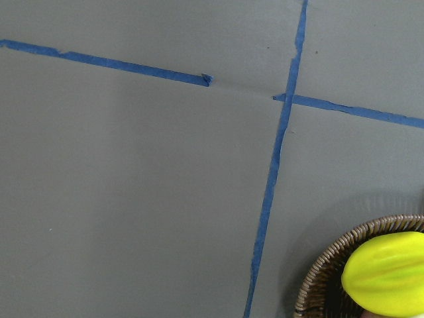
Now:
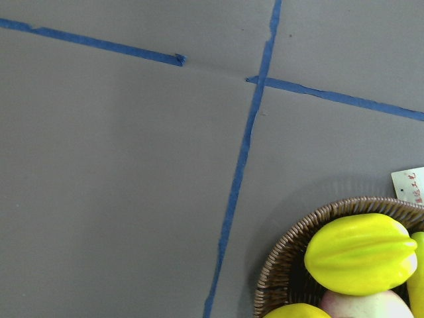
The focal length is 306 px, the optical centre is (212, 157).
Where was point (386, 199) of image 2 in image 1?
[423, 216]
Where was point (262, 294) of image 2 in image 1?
[300, 316]
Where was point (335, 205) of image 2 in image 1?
[372, 224]
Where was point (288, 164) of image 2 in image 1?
[319, 182]
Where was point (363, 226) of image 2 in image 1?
[401, 246]
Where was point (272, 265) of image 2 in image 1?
[309, 286]
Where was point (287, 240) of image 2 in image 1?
[324, 261]
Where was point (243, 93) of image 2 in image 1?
[271, 111]
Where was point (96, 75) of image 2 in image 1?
[124, 98]
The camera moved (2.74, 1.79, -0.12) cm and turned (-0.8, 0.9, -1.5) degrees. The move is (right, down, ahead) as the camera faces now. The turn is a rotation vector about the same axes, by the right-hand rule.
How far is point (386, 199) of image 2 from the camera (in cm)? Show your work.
Match in image 1: (423, 216)
Lens distortion: small
Corrected for the turn = (423, 216) rotated by (0.8, -0.9, 1.5) degrees = (414, 216)
Disparity in x = 414 - 386 = 28 px
Pixels from centre = 414 - 212 = 202 px
Depth = (focal length * move right - pixels from centre * move ahead) / disparity = (306 * 2.74 - 202 * (-0.12)) / 28 = (838.44 - (-24.24)) / 28 = 862.68 / 28 = 30.8 cm
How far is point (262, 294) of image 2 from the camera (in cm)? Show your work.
Match in image 1: (300, 316)
Lens distortion: small
Corrected for the turn = (300, 316) rotated by (0.8, -0.9, 1.5) degrees = (290, 312)
Disparity in x = 290 - 262 = 28 px
Pixels from centre = 290 - 212 = 78 px
Depth = (focal length * move right - pixels from centre * move ahead) / disparity = (306 * 2.74 - 78 * (-0.12)) / 28 = (838.44 - (-9.36)) / 28 = 847.8 / 28 = 30.3 cm
